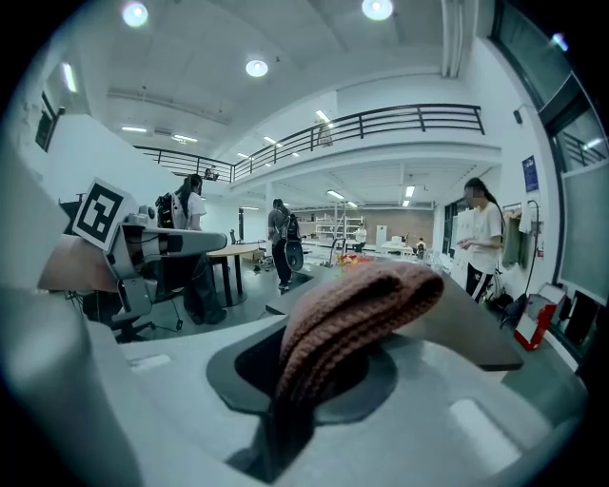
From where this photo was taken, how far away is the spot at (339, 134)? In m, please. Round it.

2.8 m

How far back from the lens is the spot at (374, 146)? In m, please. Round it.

2.2 m

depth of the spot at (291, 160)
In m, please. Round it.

3.3 m

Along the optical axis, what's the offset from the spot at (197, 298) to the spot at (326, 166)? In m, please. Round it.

1.6 m

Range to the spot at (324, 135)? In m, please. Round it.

3.0 m

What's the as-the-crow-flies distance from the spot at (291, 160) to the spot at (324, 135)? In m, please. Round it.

1.0 m

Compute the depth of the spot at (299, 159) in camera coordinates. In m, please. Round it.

3.2 m

